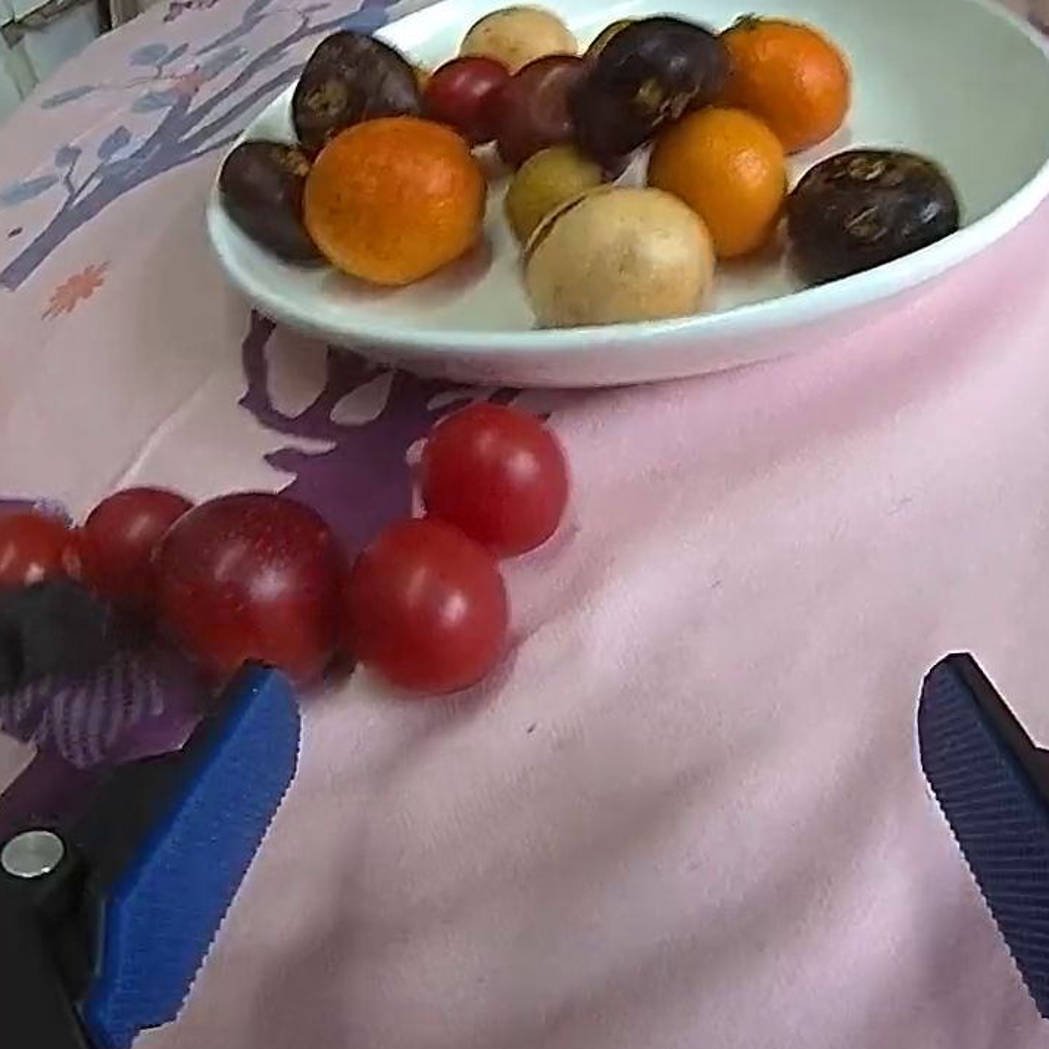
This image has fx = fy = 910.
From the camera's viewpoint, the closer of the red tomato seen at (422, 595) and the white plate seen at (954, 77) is the red tomato.
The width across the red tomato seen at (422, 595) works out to three centimetres.
